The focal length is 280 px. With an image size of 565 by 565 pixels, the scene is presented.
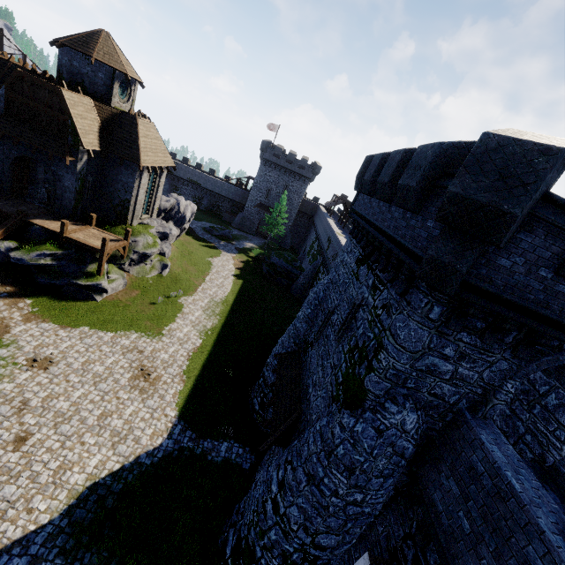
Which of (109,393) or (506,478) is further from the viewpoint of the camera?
(109,393)

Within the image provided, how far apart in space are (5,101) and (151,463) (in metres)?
25.9

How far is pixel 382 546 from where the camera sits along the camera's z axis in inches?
374

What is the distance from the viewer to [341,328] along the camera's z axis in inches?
449

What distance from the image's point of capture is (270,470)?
11086 mm

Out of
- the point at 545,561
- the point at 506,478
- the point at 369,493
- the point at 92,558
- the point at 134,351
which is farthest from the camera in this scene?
the point at 134,351

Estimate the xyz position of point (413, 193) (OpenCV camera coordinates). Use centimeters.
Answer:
(360, -243, 775)

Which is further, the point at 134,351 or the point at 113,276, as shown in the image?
the point at 113,276

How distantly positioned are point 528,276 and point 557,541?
4.99m

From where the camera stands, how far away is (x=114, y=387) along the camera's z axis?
16.1 metres

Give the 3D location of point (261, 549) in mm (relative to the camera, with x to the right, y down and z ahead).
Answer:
(-717, 9232, 9766)

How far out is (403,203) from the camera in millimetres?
8359

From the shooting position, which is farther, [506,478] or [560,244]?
[506,478]

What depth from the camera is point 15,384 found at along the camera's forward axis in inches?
557

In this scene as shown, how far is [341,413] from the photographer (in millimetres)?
8867

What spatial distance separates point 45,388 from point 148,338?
6592mm

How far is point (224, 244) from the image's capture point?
147 ft

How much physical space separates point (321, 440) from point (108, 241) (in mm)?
19920

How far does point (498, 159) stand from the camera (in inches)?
209

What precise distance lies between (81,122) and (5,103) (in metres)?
4.82

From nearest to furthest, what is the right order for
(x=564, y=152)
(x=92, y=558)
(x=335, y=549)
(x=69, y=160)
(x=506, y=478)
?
(x=564, y=152) → (x=506, y=478) → (x=335, y=549) → (x=92, y=558) → (x=69, y=160)

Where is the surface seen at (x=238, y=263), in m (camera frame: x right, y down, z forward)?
(-6.30, -2.74, 40.75)

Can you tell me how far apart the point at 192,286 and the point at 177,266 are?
316 cm
